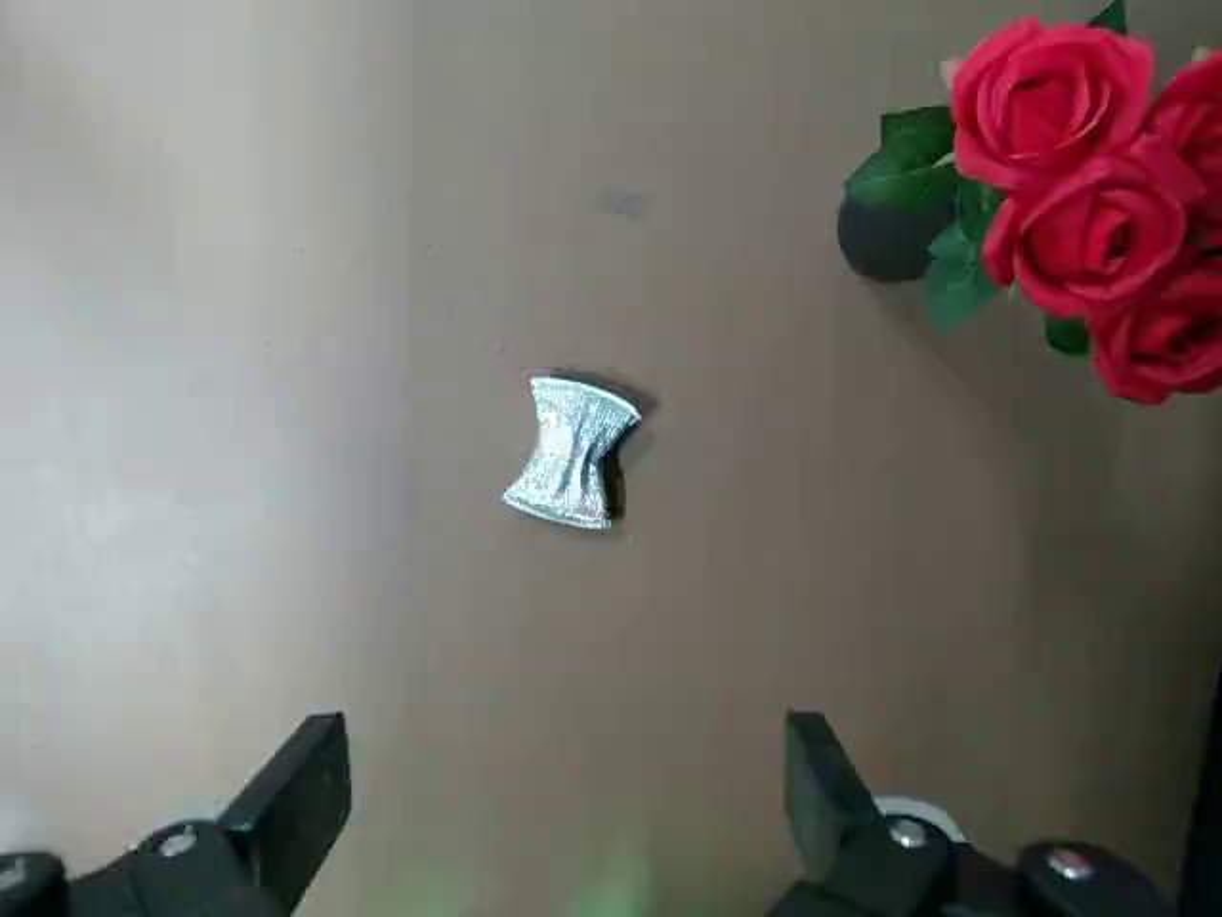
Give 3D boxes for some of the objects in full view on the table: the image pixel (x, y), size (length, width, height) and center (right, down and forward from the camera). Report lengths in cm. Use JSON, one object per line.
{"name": "silver foil wrapper", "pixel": [579, 423], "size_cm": [11.8, 9.1, 2.7], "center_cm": [-3.3, -0.5, 62.0]}

